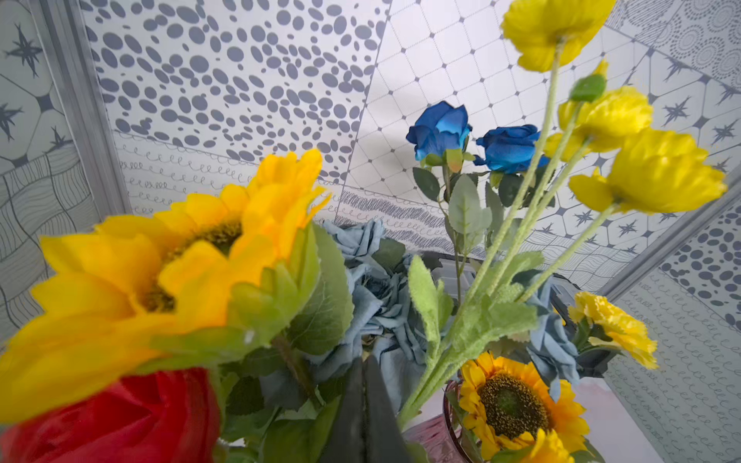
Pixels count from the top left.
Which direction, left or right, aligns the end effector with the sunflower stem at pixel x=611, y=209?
Right
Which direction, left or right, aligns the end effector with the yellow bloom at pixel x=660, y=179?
Right
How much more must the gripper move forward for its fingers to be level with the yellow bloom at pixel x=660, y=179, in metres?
0.069 metres
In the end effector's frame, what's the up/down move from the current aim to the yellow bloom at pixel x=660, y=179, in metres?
Up: 0.047 metres
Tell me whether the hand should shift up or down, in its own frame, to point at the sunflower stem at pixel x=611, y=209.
Up
